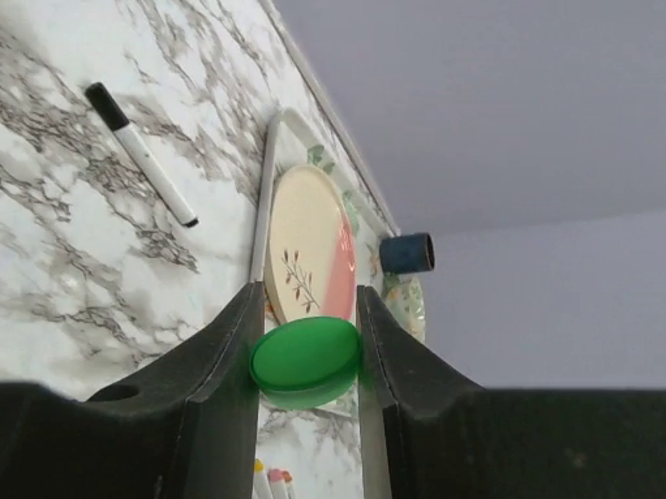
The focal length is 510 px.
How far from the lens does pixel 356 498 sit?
649 mm

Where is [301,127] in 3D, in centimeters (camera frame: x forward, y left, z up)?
(58.9, 3.6, 14.2)

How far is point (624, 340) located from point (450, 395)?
0.878 metres

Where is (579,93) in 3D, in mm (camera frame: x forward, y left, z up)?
(673, -331, 210)

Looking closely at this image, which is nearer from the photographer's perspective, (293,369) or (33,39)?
(293,369)

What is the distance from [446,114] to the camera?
2.405 feet

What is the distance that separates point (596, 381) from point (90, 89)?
2.661ft

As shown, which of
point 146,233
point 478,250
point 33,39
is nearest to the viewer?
point 33,39

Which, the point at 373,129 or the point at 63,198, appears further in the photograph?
the point at 373,129

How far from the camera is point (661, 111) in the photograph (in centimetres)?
68.7

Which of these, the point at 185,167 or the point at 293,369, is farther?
the point at 185,167

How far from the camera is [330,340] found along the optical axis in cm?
12.3

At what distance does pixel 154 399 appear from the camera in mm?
72

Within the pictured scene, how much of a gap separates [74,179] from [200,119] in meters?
0.148

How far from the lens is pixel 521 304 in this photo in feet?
2.977

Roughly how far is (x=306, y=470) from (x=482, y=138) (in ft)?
1.743

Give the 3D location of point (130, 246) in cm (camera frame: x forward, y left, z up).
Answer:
(34.1, 13.5, 0.2)

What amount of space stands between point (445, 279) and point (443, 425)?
97.3 centimetres

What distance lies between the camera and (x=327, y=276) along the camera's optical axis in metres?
0.599

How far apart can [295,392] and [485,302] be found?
0.869 meters

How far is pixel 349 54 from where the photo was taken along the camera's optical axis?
2.152ft

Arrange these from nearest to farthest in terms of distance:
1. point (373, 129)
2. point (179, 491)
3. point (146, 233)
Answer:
point (179, 491) → point (146, 233) → point (373, 129)

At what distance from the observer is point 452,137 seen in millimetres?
777
